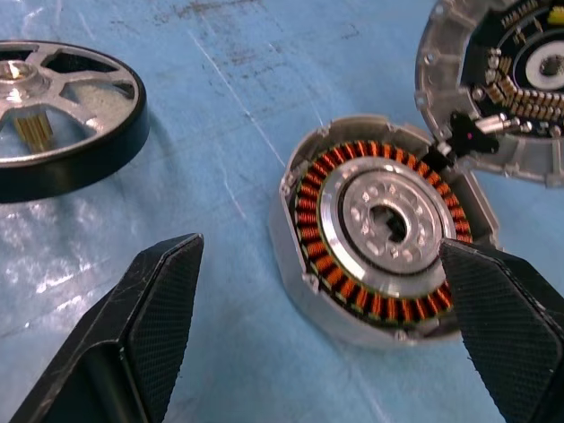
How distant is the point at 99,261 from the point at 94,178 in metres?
0.034

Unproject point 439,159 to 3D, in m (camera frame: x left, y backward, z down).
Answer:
(-0.072, -0.163, -0.024)

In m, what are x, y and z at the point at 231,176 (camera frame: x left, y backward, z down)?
(0.024, -0.165, -0.016)

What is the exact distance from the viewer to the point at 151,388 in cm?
6.3

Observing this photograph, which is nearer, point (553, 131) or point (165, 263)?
point (165, 263)

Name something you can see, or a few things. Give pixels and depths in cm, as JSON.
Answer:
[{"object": "motor housing", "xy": [383, 226], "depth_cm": 14.0}]

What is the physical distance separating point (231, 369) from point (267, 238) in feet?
0.178

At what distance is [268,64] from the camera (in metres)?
0.205

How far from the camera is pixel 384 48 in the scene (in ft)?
0.819

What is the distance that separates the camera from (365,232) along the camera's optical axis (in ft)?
0.445

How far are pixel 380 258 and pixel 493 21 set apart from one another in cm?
9.7

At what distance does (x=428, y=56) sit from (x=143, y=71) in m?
0.133

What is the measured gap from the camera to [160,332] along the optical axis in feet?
0.222

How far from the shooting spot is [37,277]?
0.123 m

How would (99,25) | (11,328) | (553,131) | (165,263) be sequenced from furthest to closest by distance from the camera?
1. (99,25)
2. (553,131)
3. (11,328)
4. (165,263)

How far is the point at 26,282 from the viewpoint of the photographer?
0.398ft

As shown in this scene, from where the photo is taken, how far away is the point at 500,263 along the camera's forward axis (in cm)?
7.8

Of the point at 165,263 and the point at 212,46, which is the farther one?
the point at 212,46
